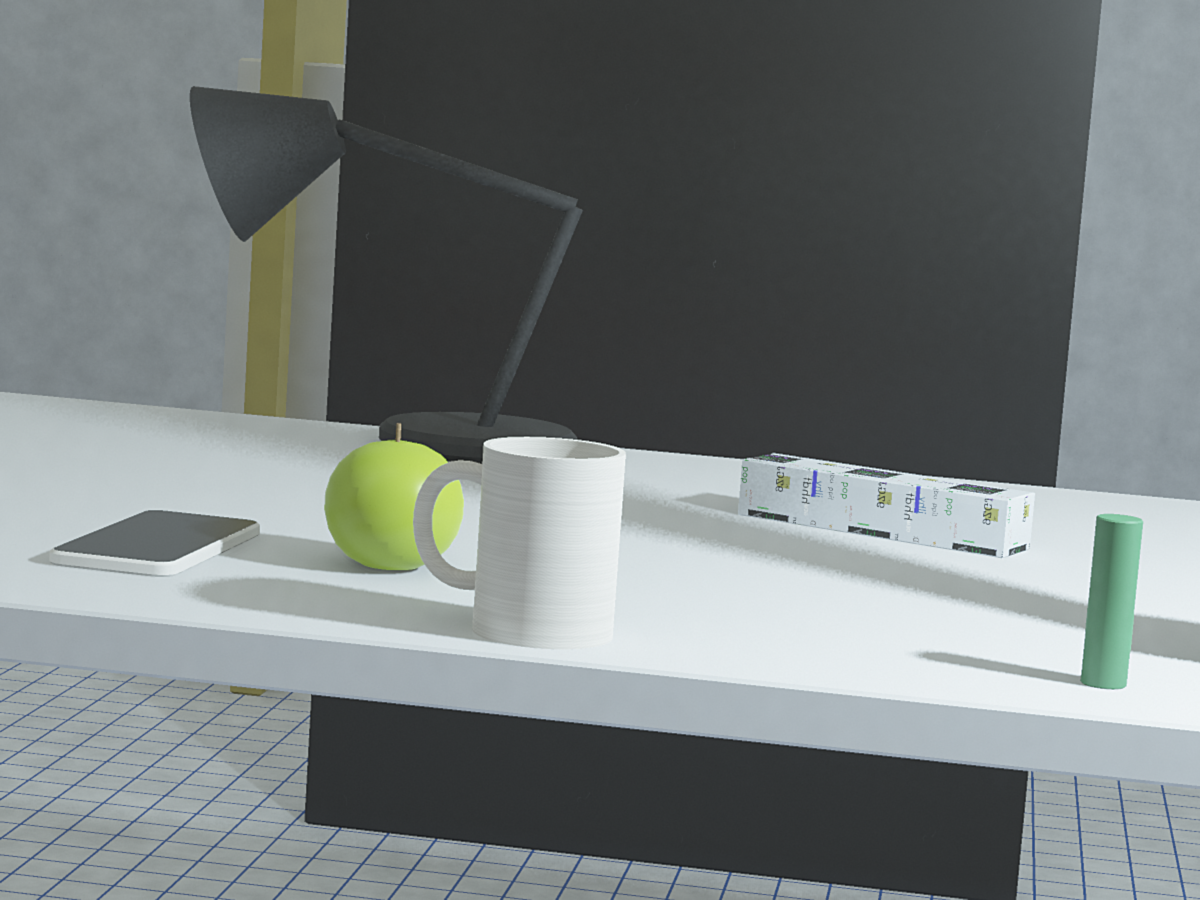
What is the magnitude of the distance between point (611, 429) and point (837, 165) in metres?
0.386

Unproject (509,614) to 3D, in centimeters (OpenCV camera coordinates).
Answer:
(-4.4, 8.1, 128.5)

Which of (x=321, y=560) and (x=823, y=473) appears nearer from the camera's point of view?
(x=321, y=560)

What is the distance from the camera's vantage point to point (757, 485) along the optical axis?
1706mm

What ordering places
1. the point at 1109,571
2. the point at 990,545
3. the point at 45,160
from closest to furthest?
the point at 1109,571, the point at 990,545, the point at 45,160

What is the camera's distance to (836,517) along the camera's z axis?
1.679 meters

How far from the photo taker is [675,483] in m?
1.830

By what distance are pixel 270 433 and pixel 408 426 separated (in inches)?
4.46

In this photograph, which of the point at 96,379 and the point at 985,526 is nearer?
the point at 985,526

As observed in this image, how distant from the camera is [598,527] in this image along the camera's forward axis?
1284 millimetres

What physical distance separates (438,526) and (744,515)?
0.341 meters

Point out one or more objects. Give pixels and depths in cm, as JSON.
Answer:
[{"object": "cylinder", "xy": [1111, 601], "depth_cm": 127.3}, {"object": "phone", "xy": [155, 543], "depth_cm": 143.9}]

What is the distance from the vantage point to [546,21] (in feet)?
9.437

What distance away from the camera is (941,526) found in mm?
1641

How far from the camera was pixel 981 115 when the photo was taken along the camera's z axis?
110.86 inches

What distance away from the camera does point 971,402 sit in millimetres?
2858

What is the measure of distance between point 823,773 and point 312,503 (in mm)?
1401

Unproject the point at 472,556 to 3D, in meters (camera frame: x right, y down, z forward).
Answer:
(-0.074, 0.061, 1.509)
